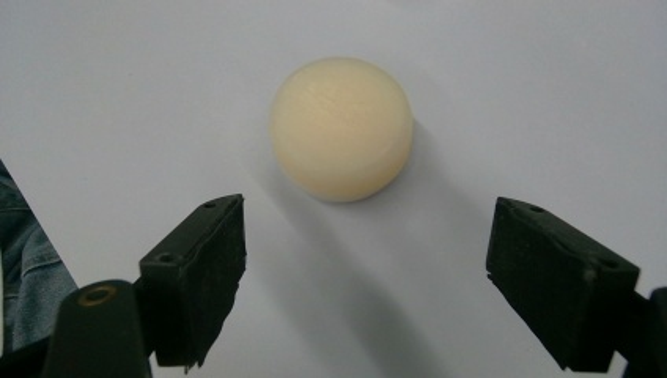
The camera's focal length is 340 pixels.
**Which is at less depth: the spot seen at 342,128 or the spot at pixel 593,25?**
The spot seen at 342,128.

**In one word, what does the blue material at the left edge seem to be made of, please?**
Denim

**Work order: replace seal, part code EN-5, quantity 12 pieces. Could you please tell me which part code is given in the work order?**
Part code EN-5

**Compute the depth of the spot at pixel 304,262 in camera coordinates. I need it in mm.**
163 millimetres.

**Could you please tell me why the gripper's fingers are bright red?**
The gripper's fingers are actually black, not bright red.

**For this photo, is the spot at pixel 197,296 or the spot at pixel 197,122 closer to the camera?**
The spot at pixel 197,296.

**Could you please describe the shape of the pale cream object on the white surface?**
The pale cream object is round, like a ball or dome.

